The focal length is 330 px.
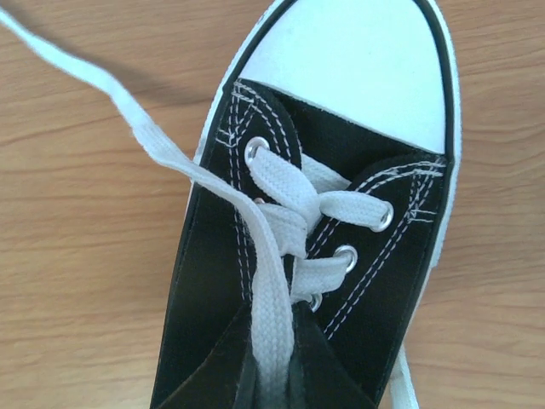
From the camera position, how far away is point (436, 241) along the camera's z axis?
10.4cm

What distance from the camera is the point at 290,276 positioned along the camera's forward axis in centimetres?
8.8

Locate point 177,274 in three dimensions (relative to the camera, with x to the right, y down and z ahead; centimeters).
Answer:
(-3.1, 2.3, 10.7)

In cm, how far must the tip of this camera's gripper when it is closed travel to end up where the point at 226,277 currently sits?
2.0

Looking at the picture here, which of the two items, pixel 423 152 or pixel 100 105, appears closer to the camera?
pixel 423 152

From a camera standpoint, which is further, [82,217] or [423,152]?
[82,217]

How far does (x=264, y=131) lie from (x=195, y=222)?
36mm

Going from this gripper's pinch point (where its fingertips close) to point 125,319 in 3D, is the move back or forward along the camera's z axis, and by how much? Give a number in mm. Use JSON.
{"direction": "forward", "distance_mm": 47}

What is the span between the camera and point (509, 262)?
0.489 ft

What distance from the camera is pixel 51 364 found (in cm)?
13.9

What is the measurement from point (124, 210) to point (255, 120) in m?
0.08

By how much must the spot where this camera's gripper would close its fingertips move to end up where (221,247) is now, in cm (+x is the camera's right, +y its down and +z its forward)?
(-1.7, -2.1, 0.7)

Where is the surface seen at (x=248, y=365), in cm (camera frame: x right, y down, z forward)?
(-0.5, 3.2, 6.6)

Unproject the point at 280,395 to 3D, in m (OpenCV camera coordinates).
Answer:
(0.002, 0.041, 0.071)

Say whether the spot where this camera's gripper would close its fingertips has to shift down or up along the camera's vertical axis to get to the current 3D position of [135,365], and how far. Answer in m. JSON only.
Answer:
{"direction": "down", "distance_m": 0.034}

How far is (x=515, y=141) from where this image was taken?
0.512 ft

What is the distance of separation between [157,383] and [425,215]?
3.85 inches

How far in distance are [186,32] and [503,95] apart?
15.5 cm

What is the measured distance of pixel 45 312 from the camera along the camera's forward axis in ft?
0.47

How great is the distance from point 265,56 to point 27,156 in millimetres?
121

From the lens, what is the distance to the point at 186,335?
0.10 meters

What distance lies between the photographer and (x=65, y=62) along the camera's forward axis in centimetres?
15.5

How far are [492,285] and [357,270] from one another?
0.292 feet

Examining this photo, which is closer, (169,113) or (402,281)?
(402,281)

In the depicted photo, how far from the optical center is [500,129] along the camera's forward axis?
0.513 ft
